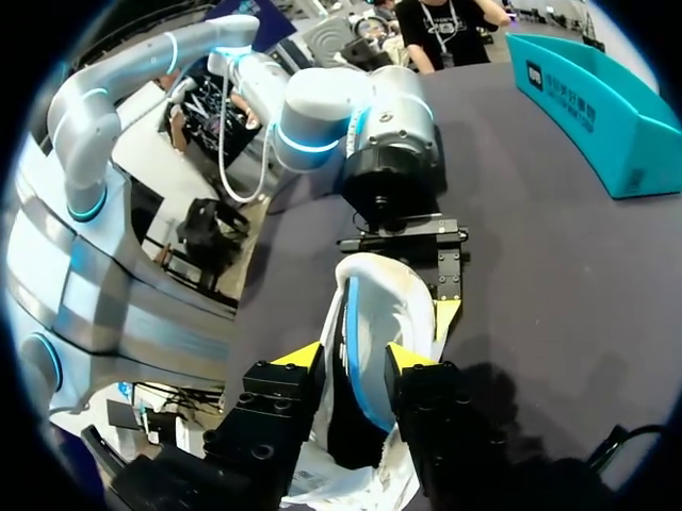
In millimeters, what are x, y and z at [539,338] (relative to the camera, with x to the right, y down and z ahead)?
(174, 72, 150)

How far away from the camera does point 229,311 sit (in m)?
0.75

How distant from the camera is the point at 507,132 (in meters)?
0.26

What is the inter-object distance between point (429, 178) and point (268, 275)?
31.4 cm

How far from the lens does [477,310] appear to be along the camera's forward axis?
0.644ft

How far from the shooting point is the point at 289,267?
359mm

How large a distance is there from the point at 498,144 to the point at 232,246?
7.337ft

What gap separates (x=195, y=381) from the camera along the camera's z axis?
522 millimetres

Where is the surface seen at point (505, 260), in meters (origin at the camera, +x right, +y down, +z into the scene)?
(0.159, -0.002, 0.201)

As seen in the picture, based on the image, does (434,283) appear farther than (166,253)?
No

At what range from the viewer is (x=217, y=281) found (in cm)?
208.6

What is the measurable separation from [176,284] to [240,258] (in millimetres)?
1582

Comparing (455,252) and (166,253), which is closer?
(455,252)

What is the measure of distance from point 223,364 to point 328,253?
577 mm

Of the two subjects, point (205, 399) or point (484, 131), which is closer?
point (484, 131)

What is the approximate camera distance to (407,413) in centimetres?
6.6

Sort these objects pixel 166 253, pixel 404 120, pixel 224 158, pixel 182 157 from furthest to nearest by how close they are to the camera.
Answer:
pixel 182 157 > pixel 224 158 > pixel 166 253 > pixel 404 120

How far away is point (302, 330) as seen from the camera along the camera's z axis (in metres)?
0.29

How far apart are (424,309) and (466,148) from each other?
0.934 ft

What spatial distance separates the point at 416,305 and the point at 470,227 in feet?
0.49

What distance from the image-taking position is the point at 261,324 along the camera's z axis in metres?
0.34

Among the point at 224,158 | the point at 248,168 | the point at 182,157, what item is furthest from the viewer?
the point at 182,157

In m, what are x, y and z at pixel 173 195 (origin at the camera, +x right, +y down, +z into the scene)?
(-2.290, -0.835, 2.030)
